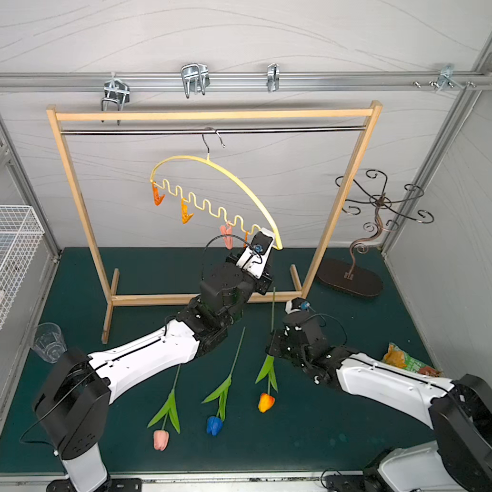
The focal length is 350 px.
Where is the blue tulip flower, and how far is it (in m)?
(215, 423), 0.826 m
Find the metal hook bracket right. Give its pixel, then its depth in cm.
(446, 77), 78.6 cm
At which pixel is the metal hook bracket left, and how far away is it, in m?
(116, 90), 0.805 m
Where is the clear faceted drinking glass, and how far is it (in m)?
(50, 345), 0.984 m
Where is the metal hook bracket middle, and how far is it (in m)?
(195, 76), 0.783 m
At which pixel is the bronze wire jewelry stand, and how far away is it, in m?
(389, 210), 0.899 m
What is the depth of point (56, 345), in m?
0.988
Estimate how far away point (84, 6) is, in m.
0.740
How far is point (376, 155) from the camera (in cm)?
100.8
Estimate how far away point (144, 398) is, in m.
0.503
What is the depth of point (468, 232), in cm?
89.1
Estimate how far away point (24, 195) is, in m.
1.060
